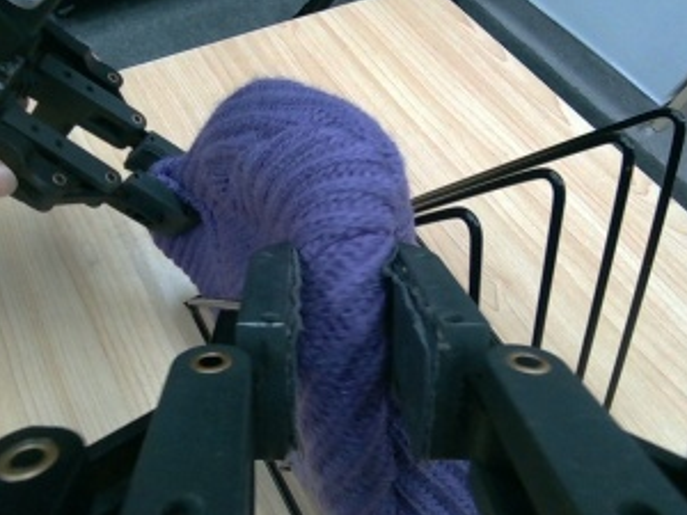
The camera is separated from the hat at pixel (308, 172) by 4.7 inches.
Along the camera's viewing axis, the surface at (626, 216) is 15.3 inches out.
For the surface at (662, 346) versus the surface at (172, 37), closer to the camera is the surface at (662, 346).
In the real scene, the surface at (172, 37) and the hat at pixel (308, 172) are separated by 55.5 inches, point to point.
Measured in 3D, the distance from the surface at (683, 307) to the surface at (662, 346) is 1.5 inches.
By my estimate, the surface at (404, 78) is 17.0 inches from the camera.
Measured point to point, the surface at (635, 97) and the surface at (85, 209) are 54.8 inches apart.
As for the surface at (635, 97) and the surface at (85, 209), the farther away is the surface at (635, 97).
